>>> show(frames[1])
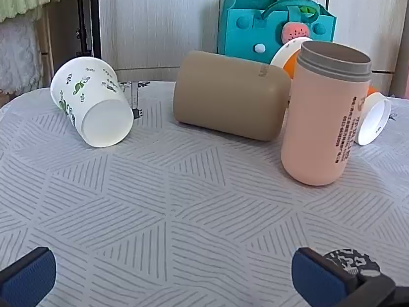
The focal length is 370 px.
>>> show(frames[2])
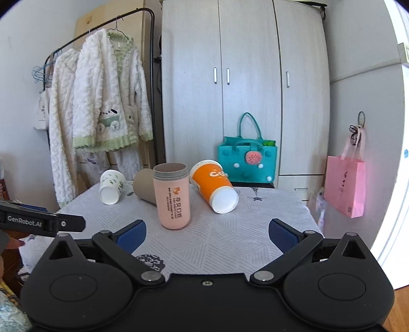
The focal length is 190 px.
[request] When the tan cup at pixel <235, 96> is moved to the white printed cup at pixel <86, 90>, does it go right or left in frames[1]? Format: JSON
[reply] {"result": "left"}
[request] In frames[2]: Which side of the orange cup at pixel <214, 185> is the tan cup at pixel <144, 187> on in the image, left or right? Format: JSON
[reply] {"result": "left"}
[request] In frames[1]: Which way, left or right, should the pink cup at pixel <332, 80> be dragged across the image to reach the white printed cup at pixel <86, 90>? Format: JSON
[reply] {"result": "left"}
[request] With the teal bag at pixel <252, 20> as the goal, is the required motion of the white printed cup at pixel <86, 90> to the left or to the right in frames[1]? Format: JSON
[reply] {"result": "right"}
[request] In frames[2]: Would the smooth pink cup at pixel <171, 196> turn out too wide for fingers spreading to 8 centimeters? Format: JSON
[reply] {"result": false}
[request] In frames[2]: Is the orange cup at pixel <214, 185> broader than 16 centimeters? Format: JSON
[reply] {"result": false}
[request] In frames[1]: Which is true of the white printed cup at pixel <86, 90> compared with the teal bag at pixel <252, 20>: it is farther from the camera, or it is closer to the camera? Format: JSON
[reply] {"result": "closer"}
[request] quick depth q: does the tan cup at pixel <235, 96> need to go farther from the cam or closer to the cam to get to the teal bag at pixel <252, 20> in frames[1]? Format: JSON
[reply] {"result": "farther"}
